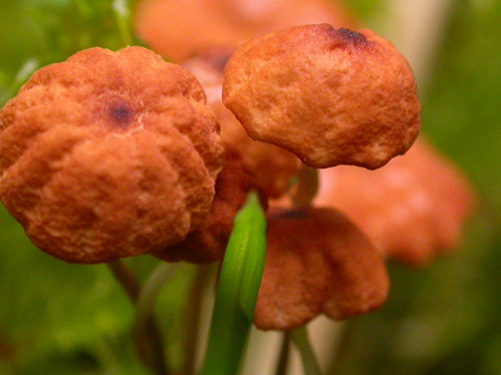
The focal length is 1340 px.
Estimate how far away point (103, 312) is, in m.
0.084
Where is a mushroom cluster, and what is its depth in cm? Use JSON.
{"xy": [236, 142], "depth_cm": 6.2}
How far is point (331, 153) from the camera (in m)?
0.057
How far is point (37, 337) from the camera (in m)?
0.086
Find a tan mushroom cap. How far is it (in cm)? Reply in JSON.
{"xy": [107, 154], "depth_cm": 5.5}
